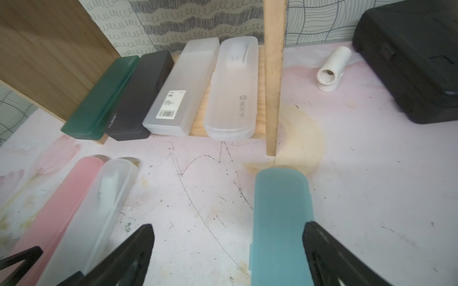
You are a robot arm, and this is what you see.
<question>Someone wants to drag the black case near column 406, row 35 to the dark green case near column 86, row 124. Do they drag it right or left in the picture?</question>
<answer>left</answer>
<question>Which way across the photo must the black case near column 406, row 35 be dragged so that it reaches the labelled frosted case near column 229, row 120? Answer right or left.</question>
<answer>left</answer>
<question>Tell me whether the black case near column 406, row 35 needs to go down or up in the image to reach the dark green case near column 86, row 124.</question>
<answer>down</answer>
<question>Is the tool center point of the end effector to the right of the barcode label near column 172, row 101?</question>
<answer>Yes.</answer>
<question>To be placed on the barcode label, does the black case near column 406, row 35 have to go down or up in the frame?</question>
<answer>down</answer>
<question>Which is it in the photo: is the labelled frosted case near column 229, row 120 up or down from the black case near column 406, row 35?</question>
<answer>down</answer>
